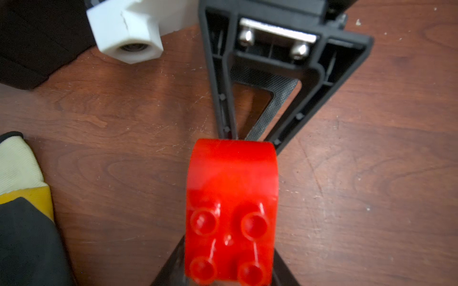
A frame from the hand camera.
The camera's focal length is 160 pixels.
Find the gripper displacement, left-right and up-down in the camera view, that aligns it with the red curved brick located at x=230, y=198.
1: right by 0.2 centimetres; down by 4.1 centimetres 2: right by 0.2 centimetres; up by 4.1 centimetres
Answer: 2
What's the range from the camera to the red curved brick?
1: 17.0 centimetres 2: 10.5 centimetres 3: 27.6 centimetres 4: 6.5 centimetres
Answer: 4
